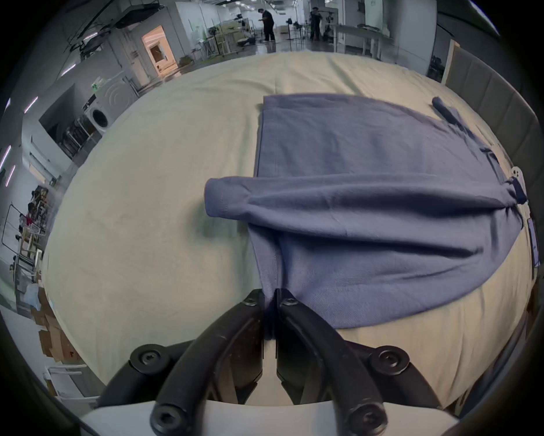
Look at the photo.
Input: Compute the depth of the point at [165, 149] in camera coordinates.
Output: 226 mm
Input: Compute the depth of the point at [334, 159] in camera coordinates.
Output: 166 mm
Input: Compute the depth of the point at [241, 308] in camera coordinates.
Output: 78 mm
Input: Compute the depth of the point at [325, 137] in camera coordinates.
Output: 181 mm
Input: Compute the depth of the point at [235, 212] in camera coordinates.
Output: 136 mm
